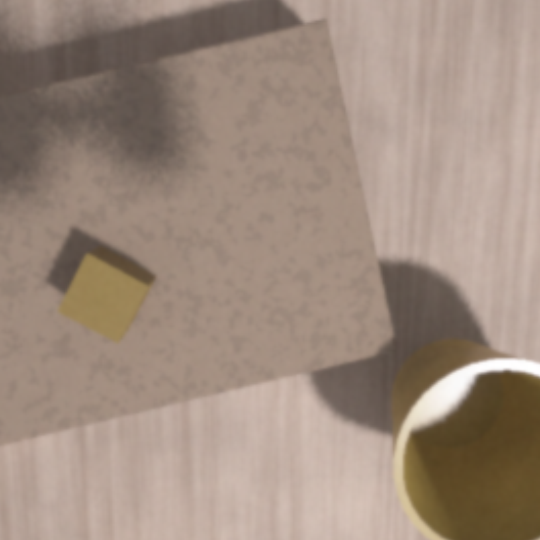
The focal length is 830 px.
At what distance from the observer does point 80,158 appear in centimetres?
29.2

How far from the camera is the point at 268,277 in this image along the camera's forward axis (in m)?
0.298

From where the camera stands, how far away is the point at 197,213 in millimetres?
295

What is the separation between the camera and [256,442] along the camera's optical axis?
35.7 cm

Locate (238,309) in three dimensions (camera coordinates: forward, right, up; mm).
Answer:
(299, -11, -15)

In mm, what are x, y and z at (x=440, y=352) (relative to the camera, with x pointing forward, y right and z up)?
(318, 66, -32)

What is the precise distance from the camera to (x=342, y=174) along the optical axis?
11.53 inches

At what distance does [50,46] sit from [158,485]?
0.184 meters

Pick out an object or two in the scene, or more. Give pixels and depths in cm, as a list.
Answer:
- box (144, 187): 29.3 cm
- cup (489, 448): 34.2 cm
- cube (107, 293): 27.6 cm

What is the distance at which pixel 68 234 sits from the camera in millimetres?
295

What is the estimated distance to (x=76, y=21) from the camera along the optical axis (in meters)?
0.332

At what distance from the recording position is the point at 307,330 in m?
0.301
